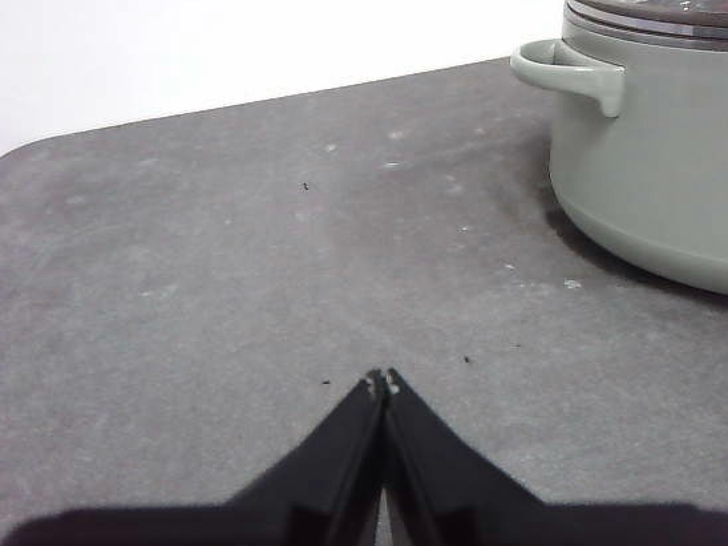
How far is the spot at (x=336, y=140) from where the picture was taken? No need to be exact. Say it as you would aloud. sixty centimetres
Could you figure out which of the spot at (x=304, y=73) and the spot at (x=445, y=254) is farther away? the spot at (x=304, y=73)
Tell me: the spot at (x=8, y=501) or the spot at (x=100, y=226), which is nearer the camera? the spot at (x=8, y=501)
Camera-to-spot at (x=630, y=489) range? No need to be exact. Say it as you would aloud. twenty-four centimetres
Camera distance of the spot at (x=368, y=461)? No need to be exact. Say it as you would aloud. ten centimetres
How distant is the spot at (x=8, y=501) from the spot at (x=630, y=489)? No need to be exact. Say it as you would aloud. twenty-seven centimetres
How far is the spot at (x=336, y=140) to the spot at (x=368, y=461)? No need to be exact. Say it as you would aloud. fifty-two centimetres
